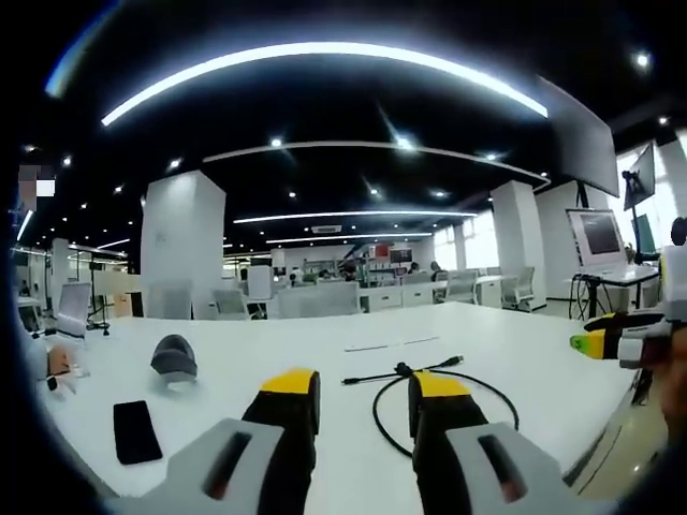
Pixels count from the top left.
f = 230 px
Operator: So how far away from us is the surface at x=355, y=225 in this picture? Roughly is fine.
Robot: About 19 ft
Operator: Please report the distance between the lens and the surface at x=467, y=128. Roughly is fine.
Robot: About 9 ft
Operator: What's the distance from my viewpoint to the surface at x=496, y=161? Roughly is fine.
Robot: About 10 ft
